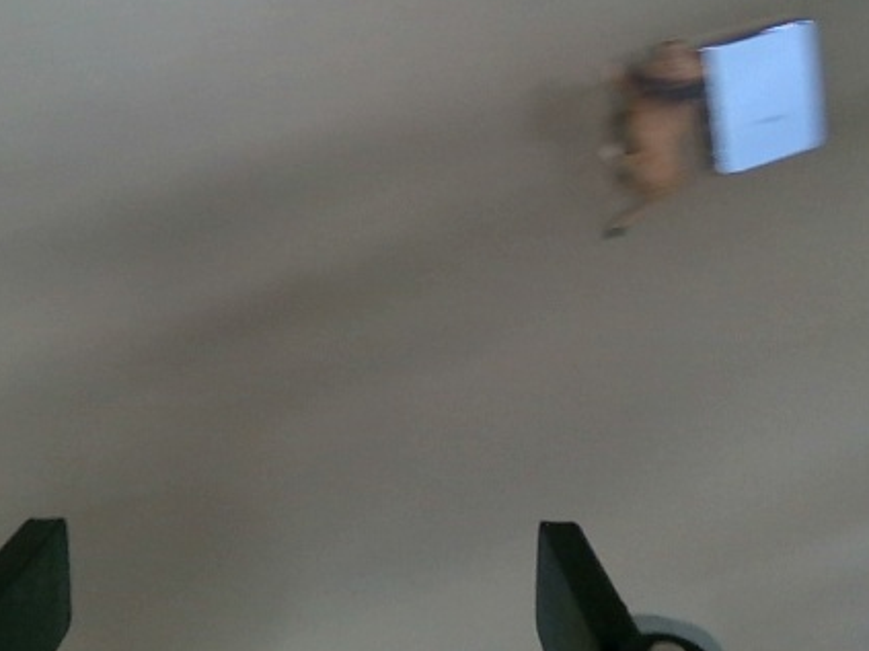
1. How far apart sideways are the gripper tips and the statue located at 650,126, and in what direction?
(a) right by 7.5 inches (b) left by 7.5 inches
a
2. If we only count the gripper's forward direction, how far is the statue located at 650,126 from the fingertips?
(a) 13.3 inches (b) 6.7 inches (c) 26.2 inches (d) 3.4 inches
a
3. Up or down relative to the camera picture to get the arm pointing at the statue located at 650,126?
(a) up (b) down
a
